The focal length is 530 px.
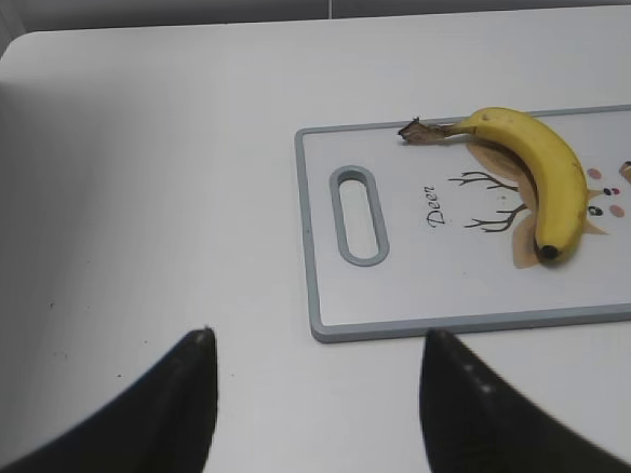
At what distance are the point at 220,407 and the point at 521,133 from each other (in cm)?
33.6

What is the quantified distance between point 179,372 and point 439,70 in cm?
55.2

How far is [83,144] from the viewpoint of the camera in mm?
515

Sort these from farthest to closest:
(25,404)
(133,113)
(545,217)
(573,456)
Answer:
1. (133,113)
2. (545,217)
3. (25,404)
4. (573,456)

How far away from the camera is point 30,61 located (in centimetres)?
60.7

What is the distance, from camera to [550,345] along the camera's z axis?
1.234 ft

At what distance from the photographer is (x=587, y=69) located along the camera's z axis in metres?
0.58

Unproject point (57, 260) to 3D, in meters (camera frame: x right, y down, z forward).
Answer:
(-0.206, 0.019, 0.426)

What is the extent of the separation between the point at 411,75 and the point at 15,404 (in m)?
0.47

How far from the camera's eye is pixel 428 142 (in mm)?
500

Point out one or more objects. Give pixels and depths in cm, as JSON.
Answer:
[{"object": "board", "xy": [317, 256], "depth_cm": 41.9}]

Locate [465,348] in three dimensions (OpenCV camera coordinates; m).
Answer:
(0.031, 0.023, 0.109)

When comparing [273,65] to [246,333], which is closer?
[246,333]

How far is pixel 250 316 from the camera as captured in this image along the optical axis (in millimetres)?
390

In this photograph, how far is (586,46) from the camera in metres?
0.60

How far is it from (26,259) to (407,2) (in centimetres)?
53.5

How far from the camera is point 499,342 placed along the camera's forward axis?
0.38m
